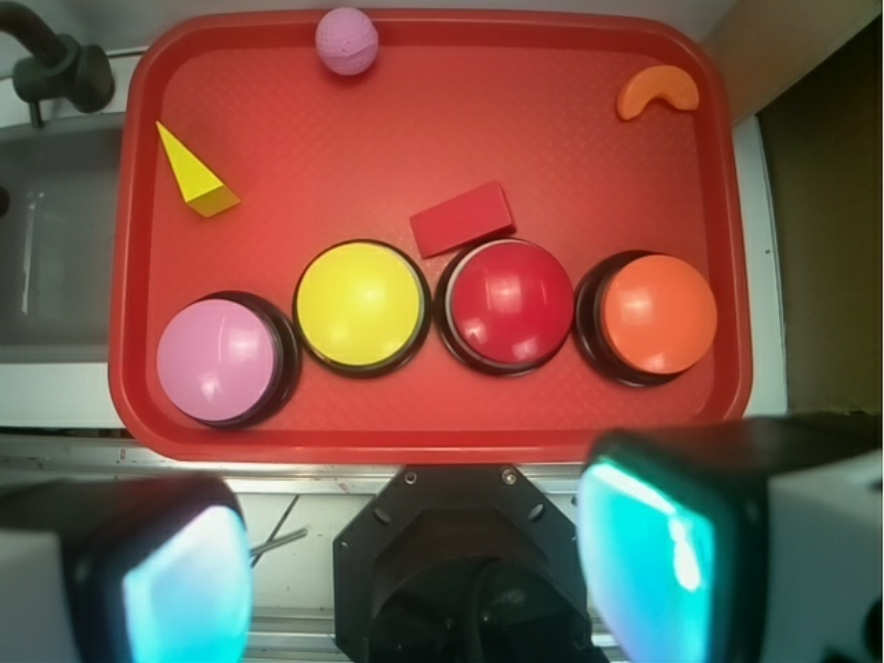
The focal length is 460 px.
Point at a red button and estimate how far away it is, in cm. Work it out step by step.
Pixel: (508, 303)
Edges: (439, 307), (573, 307)
Apparent size = 573 − 439 = 134 px
Actual size ≈ 7.9 cm
Distance from the camera = focal length × actual size / apparent size = 460 × 7.9 / 134 = 27.1 cm
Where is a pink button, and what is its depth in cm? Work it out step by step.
Pixel: (218, 359)
Edges: (175, 406), (256, 315)
Apparent size = √((256 − 175)² + (406 − 315)²) = 122 px
Actual size ≈ 7.1 cm
Distance from the camera = focal length × actual size / apparent size = 460 × 7.1 / 122 = 26.8 cm
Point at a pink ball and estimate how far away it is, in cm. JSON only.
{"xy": [344, 39], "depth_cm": 27.4}
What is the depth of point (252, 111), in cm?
30.2
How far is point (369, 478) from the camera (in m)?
0.290
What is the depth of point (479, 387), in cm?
29.0
